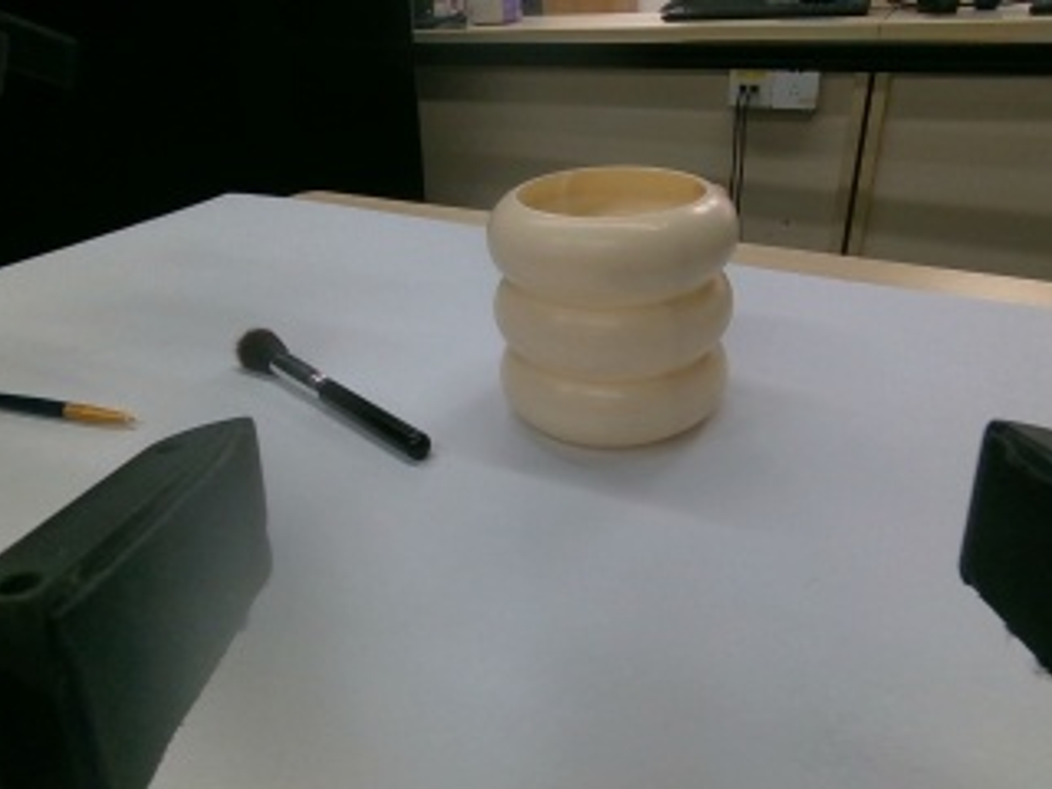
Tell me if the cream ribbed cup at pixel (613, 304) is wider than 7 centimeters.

yes

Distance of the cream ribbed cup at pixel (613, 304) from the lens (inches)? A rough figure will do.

approx. 11 inches

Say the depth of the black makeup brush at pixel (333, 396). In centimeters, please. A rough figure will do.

approx. 34 centimeters

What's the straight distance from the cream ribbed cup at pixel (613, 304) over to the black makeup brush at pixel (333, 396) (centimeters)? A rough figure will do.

approx. 15 centimeters

